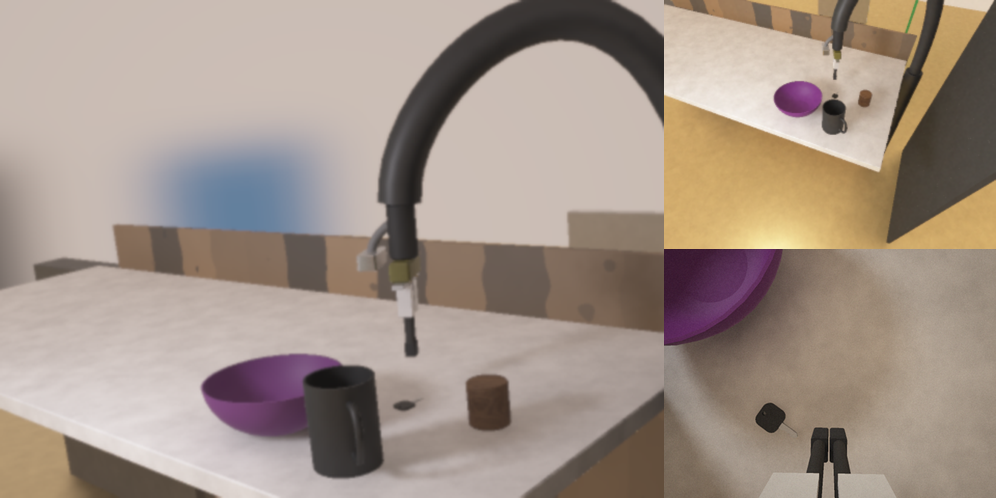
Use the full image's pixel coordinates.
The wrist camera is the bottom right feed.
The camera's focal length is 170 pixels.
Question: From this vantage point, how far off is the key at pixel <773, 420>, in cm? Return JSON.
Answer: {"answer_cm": 17.9}

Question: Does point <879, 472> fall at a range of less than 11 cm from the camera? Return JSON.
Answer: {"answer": false}

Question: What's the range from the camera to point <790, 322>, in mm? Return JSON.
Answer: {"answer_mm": 184}

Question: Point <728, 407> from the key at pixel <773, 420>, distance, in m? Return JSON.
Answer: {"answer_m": 0.052}

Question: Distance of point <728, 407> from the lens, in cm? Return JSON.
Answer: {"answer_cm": 18.4}

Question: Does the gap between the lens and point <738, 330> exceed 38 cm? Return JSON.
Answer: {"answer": false}

